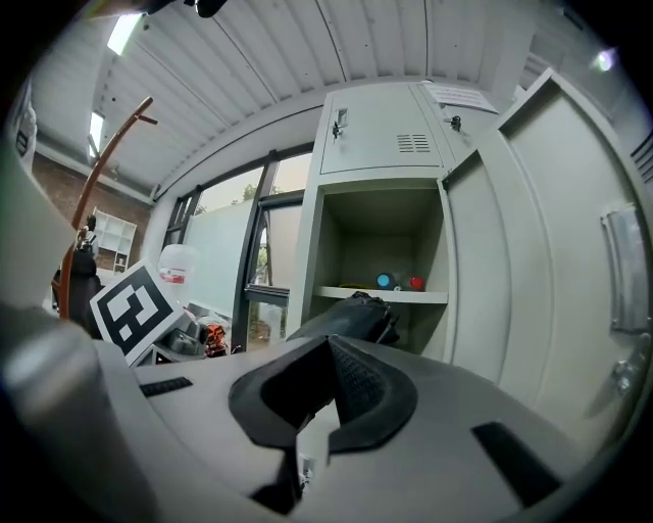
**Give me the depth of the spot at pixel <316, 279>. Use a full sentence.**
By my estimate, the spot at pixel <316, 279> is 0.39 m from the camera.

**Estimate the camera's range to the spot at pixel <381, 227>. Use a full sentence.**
From where the picture was taken, the spot at pixel <381, 227> is about 0.56 m away.

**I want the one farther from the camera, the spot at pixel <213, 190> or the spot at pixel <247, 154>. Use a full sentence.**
From the camera's viewpoint, the farther of the spot at pixel <213, 190> and the spot at pixel <247, 154> is the spot at pixel <213, 190>.

